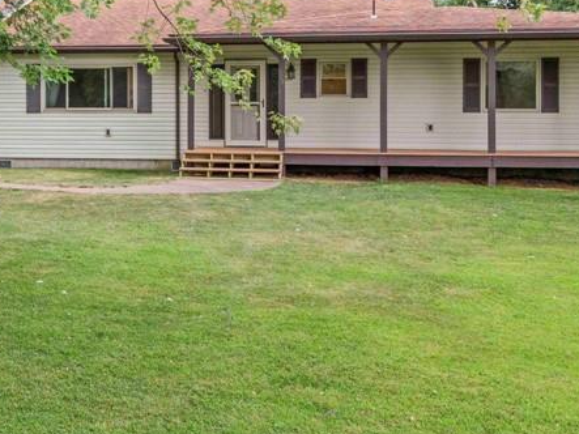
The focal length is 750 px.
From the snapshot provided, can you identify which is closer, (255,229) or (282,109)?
(255,229)

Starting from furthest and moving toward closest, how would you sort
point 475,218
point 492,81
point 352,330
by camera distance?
point 492,81 → point 475,218 → point 352,330

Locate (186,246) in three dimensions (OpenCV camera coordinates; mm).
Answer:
(-1096, 304, 7985)

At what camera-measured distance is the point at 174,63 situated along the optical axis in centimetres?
1493

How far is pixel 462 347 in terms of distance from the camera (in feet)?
17.1

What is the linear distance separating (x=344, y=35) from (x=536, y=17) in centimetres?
818

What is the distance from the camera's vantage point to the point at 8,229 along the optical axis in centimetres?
838

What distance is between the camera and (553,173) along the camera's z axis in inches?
610

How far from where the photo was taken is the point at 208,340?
498 centimetres

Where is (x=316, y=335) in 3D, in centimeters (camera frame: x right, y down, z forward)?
(15, 75, 522)

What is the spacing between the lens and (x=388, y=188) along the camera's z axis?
1299cm

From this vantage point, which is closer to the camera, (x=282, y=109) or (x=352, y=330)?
(x=352, y=330)

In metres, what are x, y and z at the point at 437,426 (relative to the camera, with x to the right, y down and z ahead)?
(0.66, 0.97, 3.95)

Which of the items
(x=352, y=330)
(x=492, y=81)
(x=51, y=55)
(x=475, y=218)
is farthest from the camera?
(x=492, y=81)

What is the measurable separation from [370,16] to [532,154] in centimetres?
400

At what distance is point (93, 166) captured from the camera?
50.0ft

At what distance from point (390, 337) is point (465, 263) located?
2.87 m

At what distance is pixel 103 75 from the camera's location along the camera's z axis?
15.0 meters

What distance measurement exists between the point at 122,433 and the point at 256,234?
5368 millimetres

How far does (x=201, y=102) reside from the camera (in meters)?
15.3

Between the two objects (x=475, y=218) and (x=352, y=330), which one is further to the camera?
(x=475, y=218)

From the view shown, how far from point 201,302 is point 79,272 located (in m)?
1.35

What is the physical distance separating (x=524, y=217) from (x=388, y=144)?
4.78m
